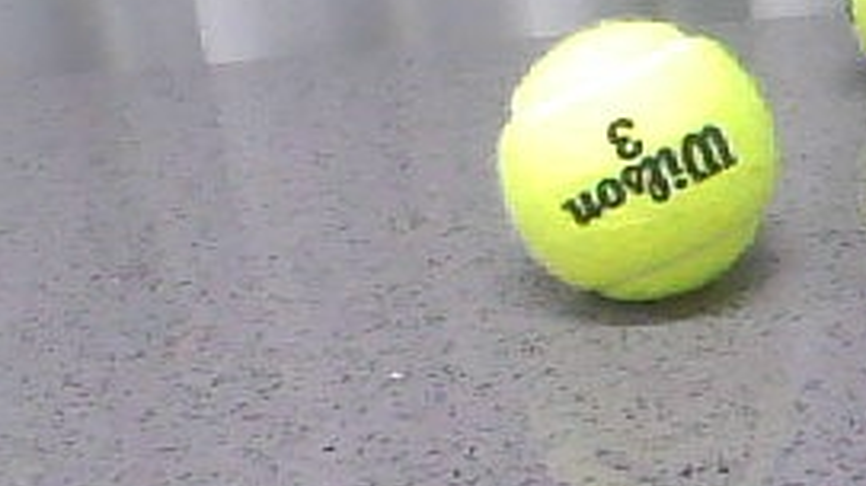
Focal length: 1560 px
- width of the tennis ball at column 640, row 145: 2.5 in
